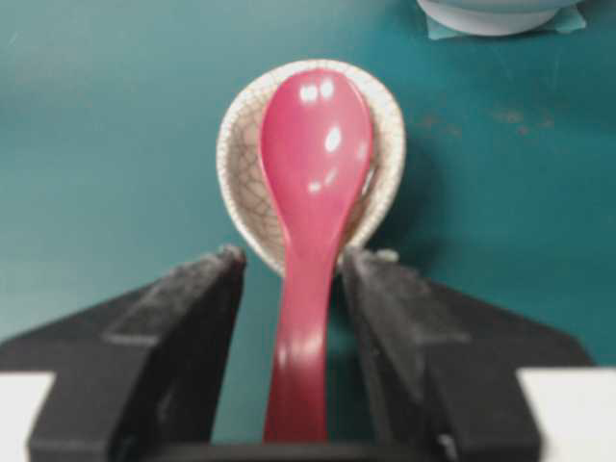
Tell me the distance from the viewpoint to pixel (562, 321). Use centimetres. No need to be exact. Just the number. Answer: 20
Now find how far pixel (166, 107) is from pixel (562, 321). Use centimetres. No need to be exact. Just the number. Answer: 17
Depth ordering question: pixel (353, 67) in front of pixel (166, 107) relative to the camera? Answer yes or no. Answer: Yes.
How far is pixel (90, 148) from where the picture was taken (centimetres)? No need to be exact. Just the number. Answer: 25
